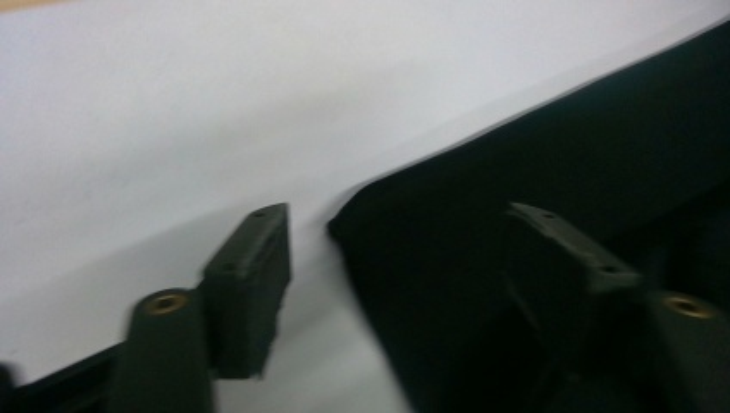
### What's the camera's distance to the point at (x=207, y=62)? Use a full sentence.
The depth of the point at (x=207, y=62) is 16.3 cm.

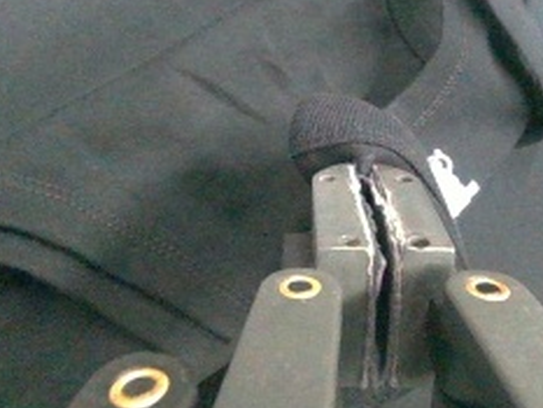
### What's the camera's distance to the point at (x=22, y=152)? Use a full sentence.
The depth of the point at (x=22, y=152) is 16.2 cm.

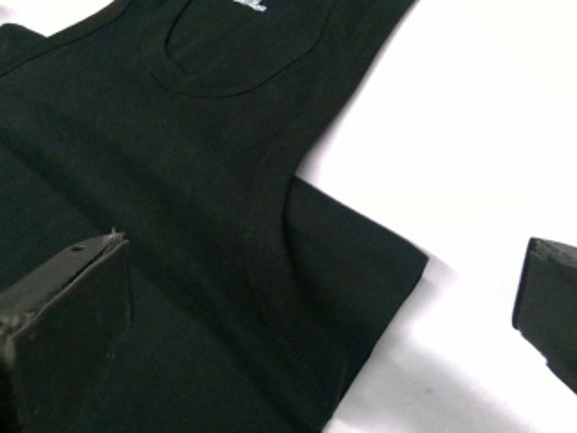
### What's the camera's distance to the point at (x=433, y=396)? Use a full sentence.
The depth of the point at (x=433, y=396) is 13.8 cm.

